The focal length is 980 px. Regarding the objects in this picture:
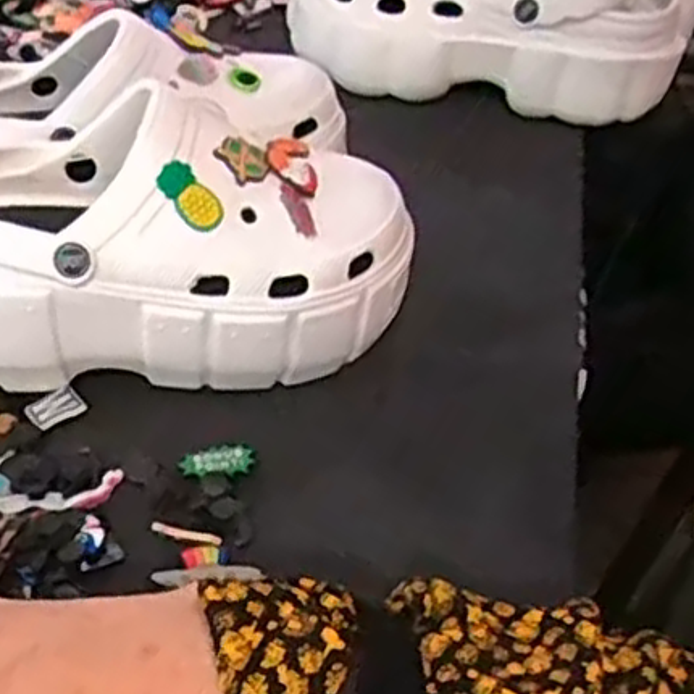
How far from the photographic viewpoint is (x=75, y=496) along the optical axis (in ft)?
1.409

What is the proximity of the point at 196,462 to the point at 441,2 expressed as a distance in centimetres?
40.4

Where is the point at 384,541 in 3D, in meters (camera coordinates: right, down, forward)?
(0.016, 0.086, 0.428)

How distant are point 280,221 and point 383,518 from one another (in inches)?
5.78

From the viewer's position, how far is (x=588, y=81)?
2.250ft

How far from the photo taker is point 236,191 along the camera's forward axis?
0.469 meters

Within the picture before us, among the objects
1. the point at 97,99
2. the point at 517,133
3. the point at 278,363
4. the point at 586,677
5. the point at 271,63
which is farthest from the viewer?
the point at 517,133

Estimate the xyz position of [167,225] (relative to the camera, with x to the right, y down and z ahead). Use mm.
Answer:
(-84, -55, 455)

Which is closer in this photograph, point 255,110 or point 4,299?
point 4,299

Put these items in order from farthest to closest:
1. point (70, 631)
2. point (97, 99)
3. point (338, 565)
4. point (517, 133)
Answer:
1. point (517, 133)
2. point (97, 99)
3. point (338, 565)
4. point (70, 631)

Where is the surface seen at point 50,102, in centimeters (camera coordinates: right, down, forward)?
(-17.9, -14.6, 59.5)

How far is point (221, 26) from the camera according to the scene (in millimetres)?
833

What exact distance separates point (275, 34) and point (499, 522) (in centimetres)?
50.0

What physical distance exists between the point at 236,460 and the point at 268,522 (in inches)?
1.43

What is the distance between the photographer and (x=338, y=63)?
2.434 feet

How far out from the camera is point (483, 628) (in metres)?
0.307

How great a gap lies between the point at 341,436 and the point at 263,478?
0.049m

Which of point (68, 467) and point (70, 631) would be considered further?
point (68, 467)

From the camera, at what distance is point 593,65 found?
0.677m

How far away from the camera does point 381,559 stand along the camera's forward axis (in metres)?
0.420

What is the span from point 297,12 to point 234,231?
35.7 cm

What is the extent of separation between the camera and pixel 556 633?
0.311 m

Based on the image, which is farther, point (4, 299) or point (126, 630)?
point (4, 299)
